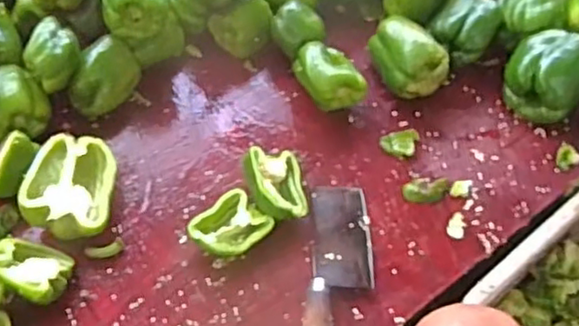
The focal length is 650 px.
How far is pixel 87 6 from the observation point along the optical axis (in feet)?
2.716

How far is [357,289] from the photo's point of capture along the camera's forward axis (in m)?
0.703

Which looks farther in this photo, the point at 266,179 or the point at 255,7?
the point at 255,7

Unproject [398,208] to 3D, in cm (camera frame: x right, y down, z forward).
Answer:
(12.8, 5.4, 78.7)

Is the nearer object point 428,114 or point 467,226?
point 467,226

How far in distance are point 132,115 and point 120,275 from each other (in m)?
0.225

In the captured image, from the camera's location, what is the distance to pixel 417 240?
764mm

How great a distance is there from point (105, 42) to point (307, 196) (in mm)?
313

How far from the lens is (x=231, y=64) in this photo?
884 mm

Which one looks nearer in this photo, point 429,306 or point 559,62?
point 429,306

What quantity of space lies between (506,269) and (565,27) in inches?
14.55

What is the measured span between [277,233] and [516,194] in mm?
300

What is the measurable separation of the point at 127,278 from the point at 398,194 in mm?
335

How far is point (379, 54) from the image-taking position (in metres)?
0.865

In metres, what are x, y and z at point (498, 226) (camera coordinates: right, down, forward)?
(0.244, 0.075, 0.787)

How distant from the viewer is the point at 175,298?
676 mm

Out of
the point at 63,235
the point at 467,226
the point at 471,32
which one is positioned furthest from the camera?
the point at 471,32

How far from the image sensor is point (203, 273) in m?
0.701

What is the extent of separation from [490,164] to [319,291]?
0.296m

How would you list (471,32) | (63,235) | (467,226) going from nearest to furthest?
(63,235) < (467,226) < (471,32)

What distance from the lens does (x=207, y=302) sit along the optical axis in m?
0.683

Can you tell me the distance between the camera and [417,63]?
2.751 feet

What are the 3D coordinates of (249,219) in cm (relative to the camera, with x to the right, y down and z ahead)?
(-4.5, 6.3, 72.7)
